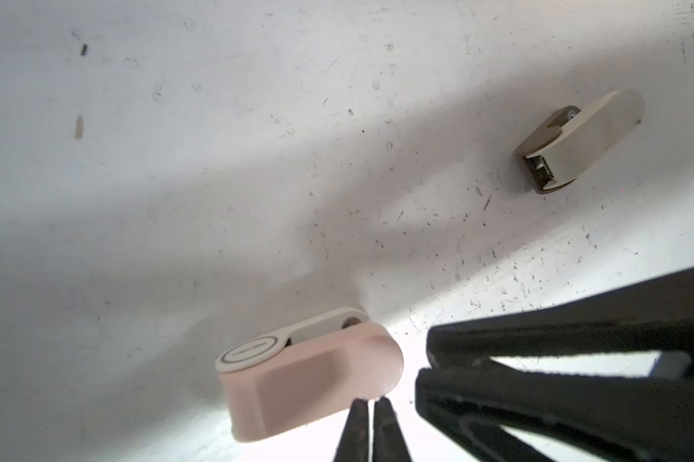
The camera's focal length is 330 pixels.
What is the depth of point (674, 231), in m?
0.254
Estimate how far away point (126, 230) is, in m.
0.122
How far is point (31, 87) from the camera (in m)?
0.114
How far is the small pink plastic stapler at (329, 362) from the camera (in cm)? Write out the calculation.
Actual span: about 6.1 cm
Opposite edges: (226, 400), (394, 339)
Apparent span = sqrt((394 - 226)^2 + (400 - 339)^2) = 179 px
Depth = focal length * actual span / apparent span = 330 * 6.1 / 179 = 11.2 cm
